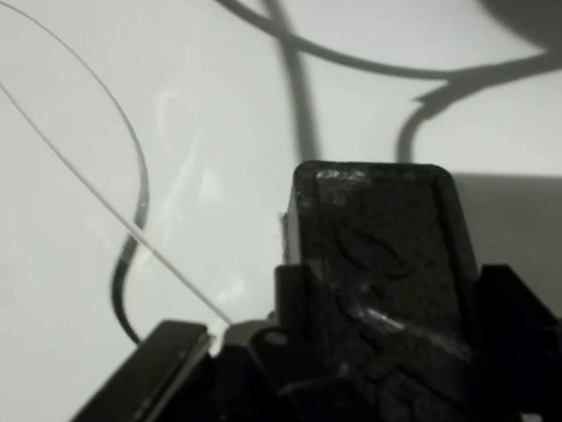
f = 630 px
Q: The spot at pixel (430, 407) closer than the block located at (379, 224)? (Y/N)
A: Y.
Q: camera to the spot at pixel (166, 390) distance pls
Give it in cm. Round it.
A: Looks like 10 centimetres.
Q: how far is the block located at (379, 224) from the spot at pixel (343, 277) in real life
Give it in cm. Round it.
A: Roughly 2 centimetres.
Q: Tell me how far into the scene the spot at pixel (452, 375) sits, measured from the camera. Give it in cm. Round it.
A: 15 centimetres from the camera.
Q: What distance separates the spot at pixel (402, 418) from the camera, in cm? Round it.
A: 14 centimetres from the camera.
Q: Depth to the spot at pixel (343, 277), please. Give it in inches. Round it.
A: About 7 inches.
